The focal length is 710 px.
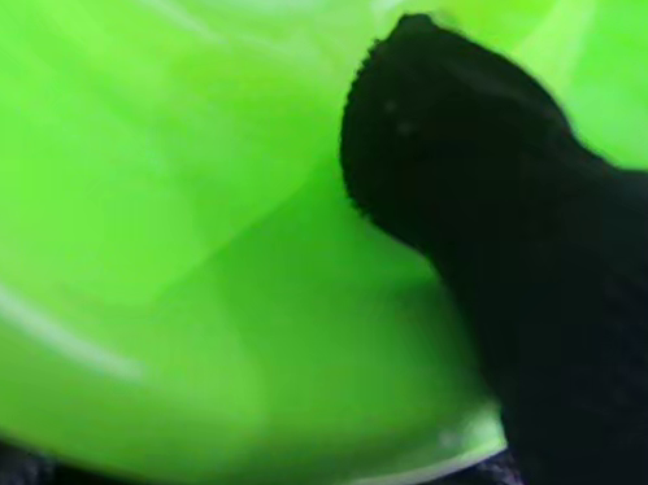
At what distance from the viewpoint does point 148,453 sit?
79mm

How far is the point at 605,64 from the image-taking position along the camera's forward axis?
0.163 metres

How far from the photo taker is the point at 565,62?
0.536 ft

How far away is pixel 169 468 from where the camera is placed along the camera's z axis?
8.1 centimetres

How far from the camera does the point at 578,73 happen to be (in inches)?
6.39

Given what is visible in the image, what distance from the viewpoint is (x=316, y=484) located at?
89 millimetres
